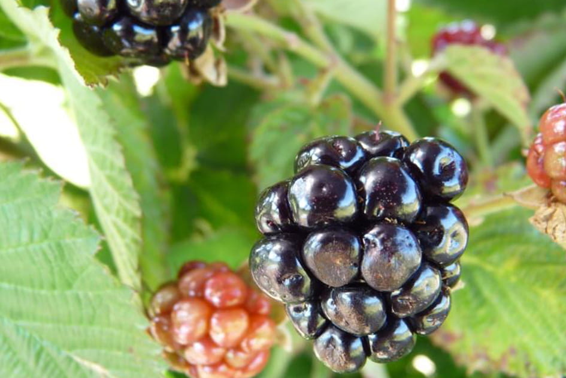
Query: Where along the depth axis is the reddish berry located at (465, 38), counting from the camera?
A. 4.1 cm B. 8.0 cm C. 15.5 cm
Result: C
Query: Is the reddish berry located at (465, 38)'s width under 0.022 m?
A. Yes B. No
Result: A
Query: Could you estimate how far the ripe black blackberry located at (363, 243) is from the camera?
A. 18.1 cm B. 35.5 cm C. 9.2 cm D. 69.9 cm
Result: C
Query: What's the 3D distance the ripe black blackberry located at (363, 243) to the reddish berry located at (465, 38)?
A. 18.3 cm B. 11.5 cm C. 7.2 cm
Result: C
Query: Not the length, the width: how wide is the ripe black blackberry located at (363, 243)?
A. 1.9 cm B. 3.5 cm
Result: A
